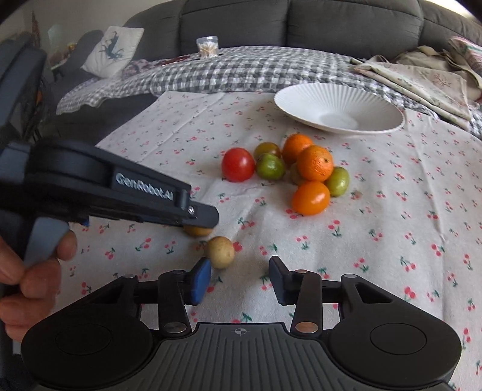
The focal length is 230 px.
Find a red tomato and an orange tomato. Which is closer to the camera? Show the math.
Red tomato: at (238, 164), depth ≈ 23.6 cm
Orange tomato: at (310, 198), depth ≈ 19.6 cm
Comparison: 19.6 < 23.6
Closer to the camera: orange tomato
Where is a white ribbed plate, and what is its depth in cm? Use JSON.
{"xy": [304, 102], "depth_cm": 36.0}
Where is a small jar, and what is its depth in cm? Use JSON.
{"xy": [207, 47], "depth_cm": 60.8}
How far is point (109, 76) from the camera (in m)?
1.000
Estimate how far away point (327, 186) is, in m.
0.213
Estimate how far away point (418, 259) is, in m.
0.151
